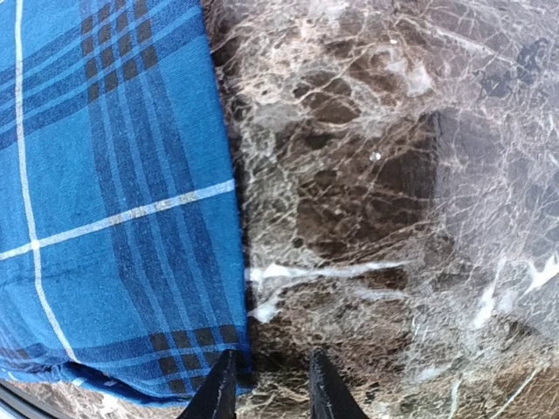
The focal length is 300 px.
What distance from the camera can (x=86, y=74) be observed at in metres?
0.09

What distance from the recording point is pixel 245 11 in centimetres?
8.0

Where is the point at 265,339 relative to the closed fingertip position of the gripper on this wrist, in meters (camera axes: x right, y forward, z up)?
(-0.002, 0.003, 0.008)

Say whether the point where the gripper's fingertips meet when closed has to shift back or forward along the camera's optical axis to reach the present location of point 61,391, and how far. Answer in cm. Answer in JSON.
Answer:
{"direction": "forward", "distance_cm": 3.7}

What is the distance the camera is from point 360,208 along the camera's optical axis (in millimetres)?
84

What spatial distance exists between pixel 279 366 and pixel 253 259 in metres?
0.04

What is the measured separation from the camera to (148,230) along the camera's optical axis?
0.09 meters

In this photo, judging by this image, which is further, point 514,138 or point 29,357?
point 29,357

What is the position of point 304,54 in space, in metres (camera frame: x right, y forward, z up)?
(0.010, 0.080, 0.046)

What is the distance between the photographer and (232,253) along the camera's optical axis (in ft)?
0.30

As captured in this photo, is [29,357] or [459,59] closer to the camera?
[459,59]

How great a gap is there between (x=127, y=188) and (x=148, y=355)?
0.06 m

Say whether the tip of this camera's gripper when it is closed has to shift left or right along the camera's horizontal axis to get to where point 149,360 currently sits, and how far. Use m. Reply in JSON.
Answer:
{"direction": "left", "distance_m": 0.047}

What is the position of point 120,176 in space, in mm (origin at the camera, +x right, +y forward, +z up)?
(-50, 89, 11)

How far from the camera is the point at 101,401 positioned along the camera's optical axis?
12.2cm

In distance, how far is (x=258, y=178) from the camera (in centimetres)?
8.8

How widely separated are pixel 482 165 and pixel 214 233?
0.09 meters

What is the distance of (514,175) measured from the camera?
73mm

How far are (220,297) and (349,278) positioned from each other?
42 millimetres

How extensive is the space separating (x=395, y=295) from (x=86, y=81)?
0.13 metres

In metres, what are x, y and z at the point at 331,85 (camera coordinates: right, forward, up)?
(0.017, 0.080, 0.036)

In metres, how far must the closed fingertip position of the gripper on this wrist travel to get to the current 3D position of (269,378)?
0.01

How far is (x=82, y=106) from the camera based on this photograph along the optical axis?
8.9 cm

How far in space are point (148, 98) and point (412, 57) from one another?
0.08 metres
